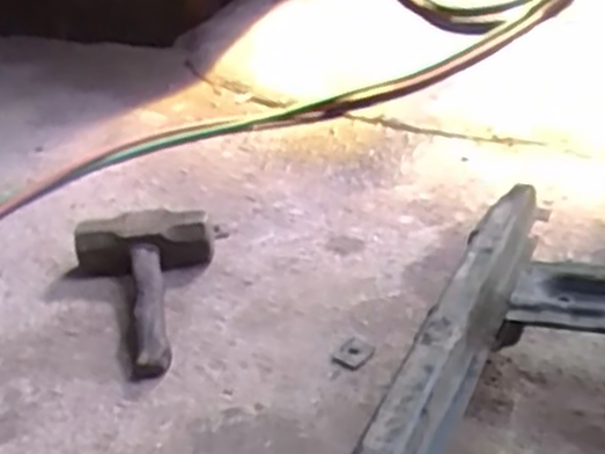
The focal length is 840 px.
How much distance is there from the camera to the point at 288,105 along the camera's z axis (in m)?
1.364

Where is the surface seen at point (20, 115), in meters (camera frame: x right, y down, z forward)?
(-0.499, -0.197, 1.467)

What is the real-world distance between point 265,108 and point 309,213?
0.349 metres

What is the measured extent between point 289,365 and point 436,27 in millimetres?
865

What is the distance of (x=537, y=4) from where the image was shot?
146.8 cm

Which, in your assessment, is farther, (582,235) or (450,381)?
(582,235)

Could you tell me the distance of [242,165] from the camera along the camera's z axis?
1.206 meters

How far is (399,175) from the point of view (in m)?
1.129

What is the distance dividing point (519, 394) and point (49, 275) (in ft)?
1.835

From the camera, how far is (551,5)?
149.0 cm

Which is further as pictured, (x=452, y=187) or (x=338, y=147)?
(x=338, y=147)

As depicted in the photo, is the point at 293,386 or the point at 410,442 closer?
the point at 410,442

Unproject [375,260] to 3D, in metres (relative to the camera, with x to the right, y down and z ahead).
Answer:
(0.084, 0.038, 0.970)

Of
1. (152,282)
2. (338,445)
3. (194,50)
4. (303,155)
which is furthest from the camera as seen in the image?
(194,50)

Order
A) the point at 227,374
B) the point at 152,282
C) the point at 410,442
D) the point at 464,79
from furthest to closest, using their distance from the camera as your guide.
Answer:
the point at 464,79, the point at 152,282, the point at 227,374, the point at 410,442

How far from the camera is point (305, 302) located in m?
0.916

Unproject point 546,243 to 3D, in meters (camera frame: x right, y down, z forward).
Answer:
(0.280, 0.019, 0.974)

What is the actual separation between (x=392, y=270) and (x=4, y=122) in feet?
2.668

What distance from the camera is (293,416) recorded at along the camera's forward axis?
76.5 cm

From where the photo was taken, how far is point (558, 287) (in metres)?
0.726

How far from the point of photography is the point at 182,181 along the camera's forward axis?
1186 millimetres

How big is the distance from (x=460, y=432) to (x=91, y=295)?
452 mm

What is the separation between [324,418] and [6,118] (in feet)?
3.099
